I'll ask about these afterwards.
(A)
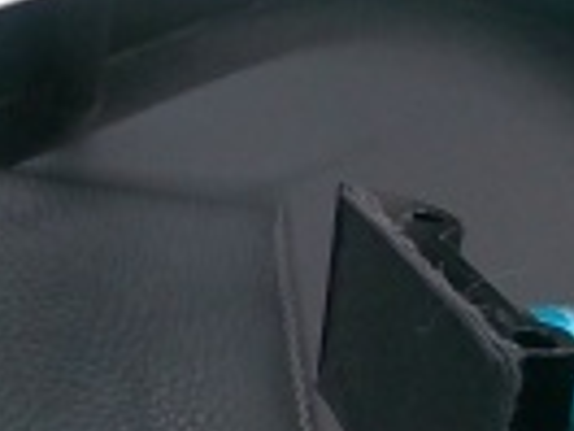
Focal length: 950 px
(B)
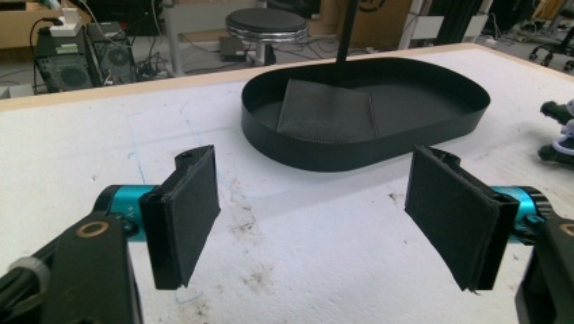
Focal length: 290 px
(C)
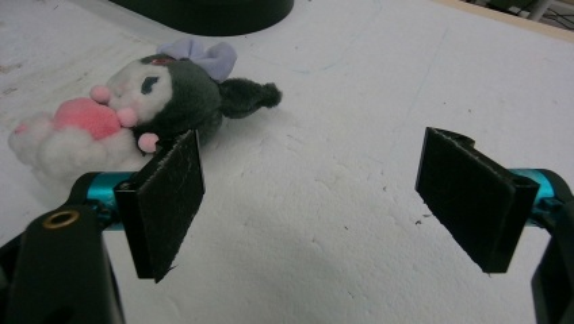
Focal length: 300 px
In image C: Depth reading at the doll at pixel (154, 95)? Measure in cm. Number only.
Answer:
14.7
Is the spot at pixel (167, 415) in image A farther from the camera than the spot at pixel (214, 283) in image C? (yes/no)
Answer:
Yes.
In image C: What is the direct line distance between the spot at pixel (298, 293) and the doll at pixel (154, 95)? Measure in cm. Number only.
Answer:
12.1
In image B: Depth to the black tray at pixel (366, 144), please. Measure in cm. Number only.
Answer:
24.4
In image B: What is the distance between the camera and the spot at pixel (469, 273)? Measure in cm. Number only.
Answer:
7.7
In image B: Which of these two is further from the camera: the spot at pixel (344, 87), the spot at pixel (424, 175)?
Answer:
spot at pixel (344, 87)
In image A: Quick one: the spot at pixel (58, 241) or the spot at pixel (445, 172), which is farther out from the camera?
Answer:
spot at pixel (445, 172)
